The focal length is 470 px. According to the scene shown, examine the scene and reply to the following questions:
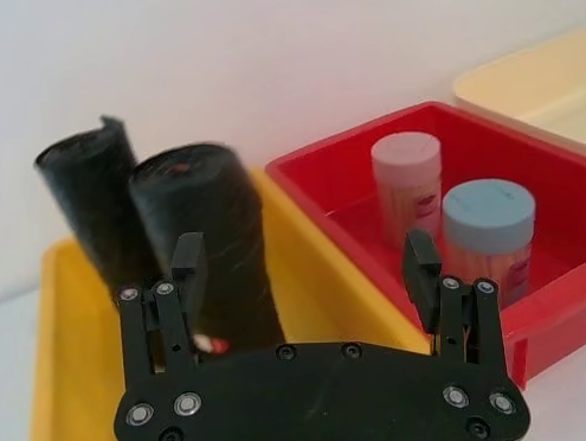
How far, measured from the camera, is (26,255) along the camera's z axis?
0.44 meters

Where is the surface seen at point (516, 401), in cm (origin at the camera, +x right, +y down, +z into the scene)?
(4.9, 4.0, 10.2)

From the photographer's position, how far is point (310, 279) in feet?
1.09

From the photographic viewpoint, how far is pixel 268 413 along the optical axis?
0.325 feet

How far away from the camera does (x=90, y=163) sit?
0.24 meters

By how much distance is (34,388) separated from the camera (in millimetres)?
242

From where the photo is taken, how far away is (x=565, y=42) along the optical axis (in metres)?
0.49

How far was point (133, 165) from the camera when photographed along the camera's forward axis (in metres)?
0.26

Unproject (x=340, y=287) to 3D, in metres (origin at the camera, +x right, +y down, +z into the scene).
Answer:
(0.028, 0.039, 0.274)

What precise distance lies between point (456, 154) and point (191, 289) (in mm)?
326

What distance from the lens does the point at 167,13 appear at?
392 millimetres

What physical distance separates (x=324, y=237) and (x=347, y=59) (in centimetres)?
25.4

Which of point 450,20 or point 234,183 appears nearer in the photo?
point 234,183

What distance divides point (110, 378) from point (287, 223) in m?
0.16

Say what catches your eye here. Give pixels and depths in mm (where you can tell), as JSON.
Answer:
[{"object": "thinner crinkled black roll", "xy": [89, 200], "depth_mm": 244}, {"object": "garbage bag", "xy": [207, 228]}]

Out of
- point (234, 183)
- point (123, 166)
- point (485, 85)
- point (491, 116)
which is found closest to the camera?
point (234, 183)

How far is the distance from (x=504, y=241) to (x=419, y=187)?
3.69 inches

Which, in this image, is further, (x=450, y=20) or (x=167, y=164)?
(x=450, y=20)
